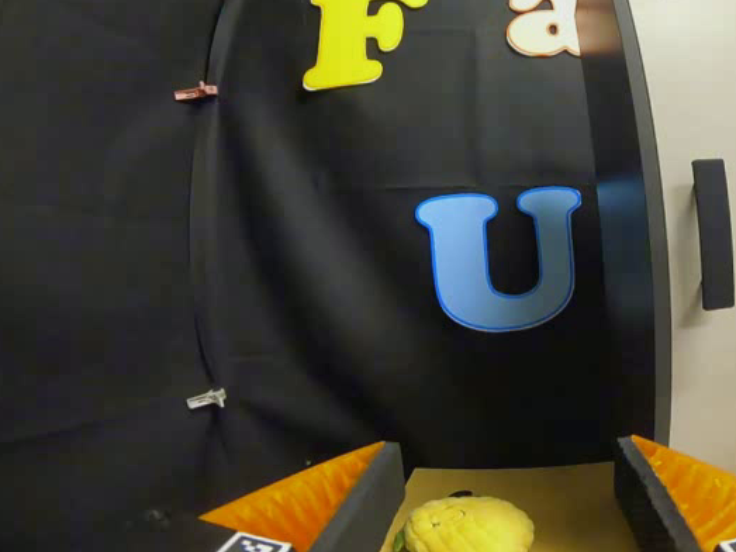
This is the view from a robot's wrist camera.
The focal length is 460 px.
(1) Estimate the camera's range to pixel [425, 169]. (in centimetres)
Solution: 81.9 cm.
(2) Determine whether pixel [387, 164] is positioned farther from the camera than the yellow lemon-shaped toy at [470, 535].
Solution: Yes.
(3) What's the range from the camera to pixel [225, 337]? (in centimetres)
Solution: 88.7 cm.
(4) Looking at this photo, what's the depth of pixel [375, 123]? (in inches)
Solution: 32.8 in.
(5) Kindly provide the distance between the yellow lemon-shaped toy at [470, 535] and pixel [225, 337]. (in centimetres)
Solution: 61.2 cm.
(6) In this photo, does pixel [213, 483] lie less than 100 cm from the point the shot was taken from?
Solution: Yes.
